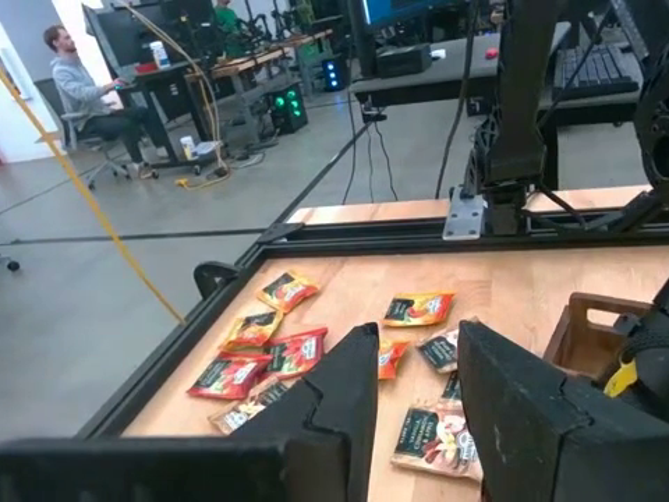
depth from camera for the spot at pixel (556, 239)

0.55 m

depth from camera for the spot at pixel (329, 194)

3.22 m

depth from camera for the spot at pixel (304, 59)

5.53 m

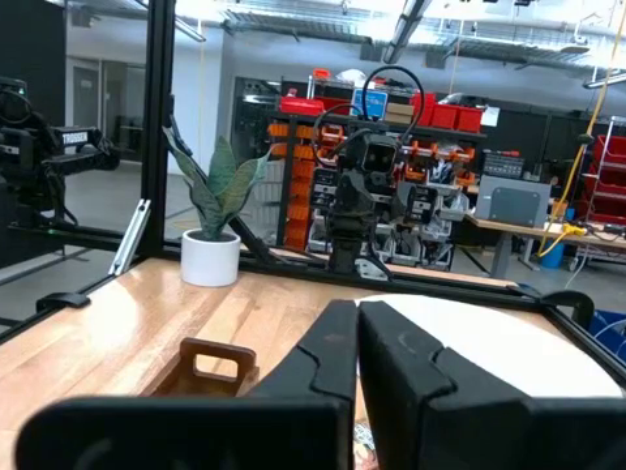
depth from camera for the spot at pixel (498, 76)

4.74 m

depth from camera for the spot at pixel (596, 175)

3.83 m

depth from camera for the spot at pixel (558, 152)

4.49 m

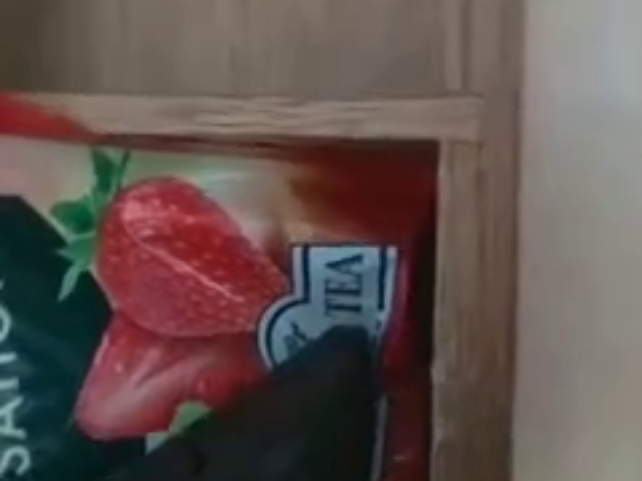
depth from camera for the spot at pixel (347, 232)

0.10 m

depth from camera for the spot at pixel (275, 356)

0.10 m

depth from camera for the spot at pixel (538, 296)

0.12 m

